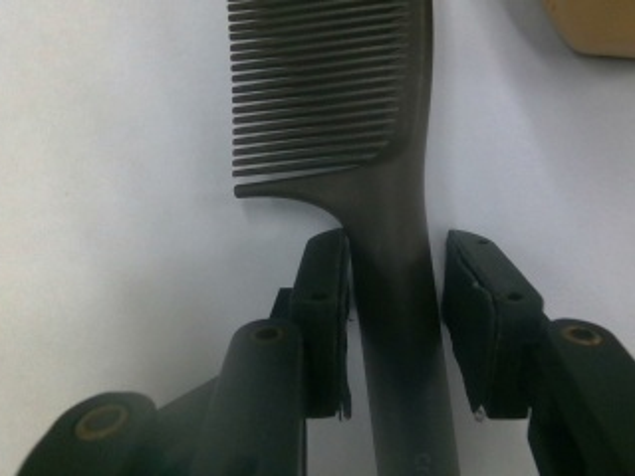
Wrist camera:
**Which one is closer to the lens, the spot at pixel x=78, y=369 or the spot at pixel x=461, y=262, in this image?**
The spot at pixel x=461, y=262.

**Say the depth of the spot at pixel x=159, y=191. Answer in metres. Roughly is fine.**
About 0.12 meters.

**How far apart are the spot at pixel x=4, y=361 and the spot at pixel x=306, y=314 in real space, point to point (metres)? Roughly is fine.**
About 0.10 meters.

